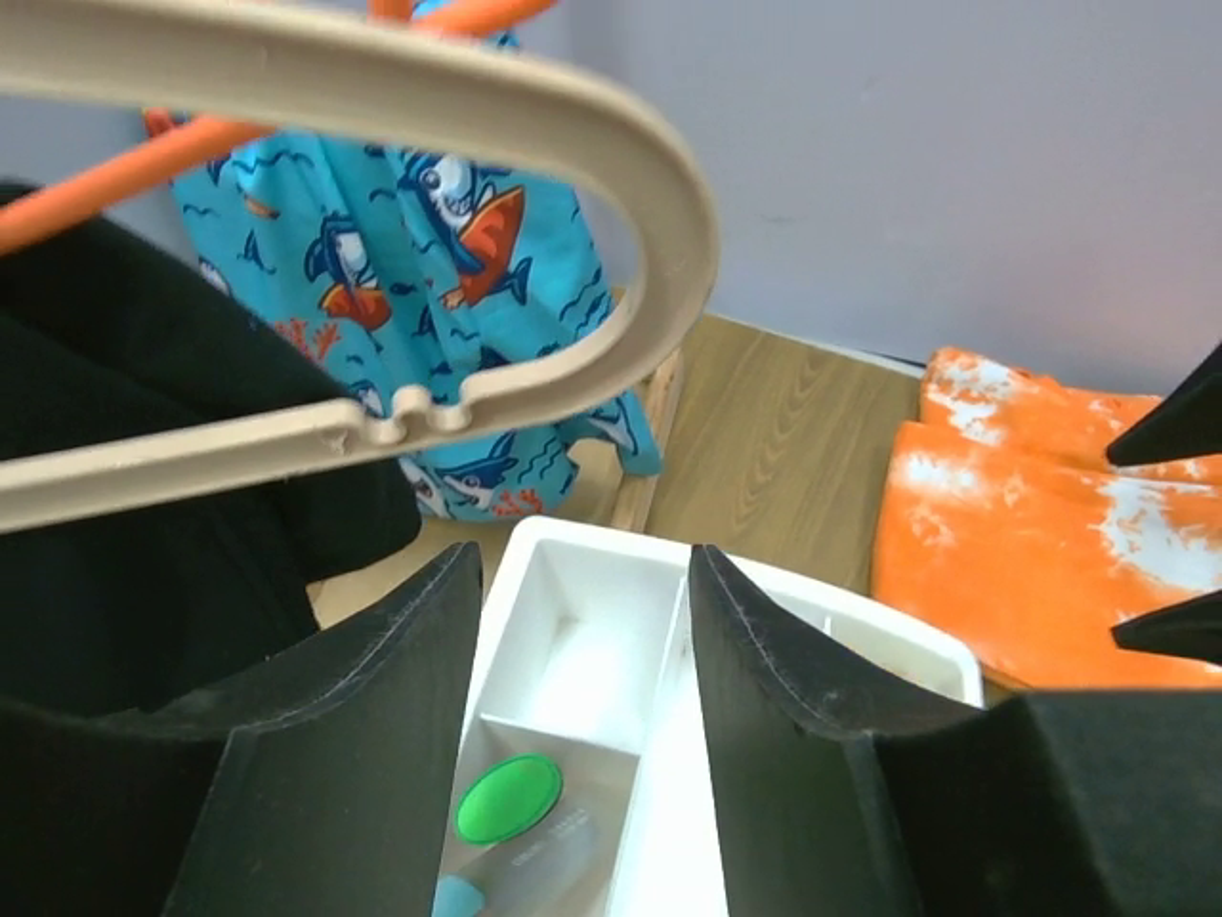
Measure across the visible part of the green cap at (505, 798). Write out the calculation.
Actual size ≈ 2.0 cm
Opposite edges: (486, 771), (528, 828)
Apparent size = √((528 - 486)² + (828 - 771)²) = 71 px
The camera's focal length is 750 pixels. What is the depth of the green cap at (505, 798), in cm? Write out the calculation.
Depth = focal length · actual size / apparent size = 750 · 2.0 / 71 = 21.1 cm
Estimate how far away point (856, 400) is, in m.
0.63
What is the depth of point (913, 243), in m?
0.63
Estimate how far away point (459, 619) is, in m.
0.13
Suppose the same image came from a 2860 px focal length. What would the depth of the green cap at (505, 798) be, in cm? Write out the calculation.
Depth = focal length · actual size / apparent size = 2860 · 2.0 / 71 = 80.6 cm
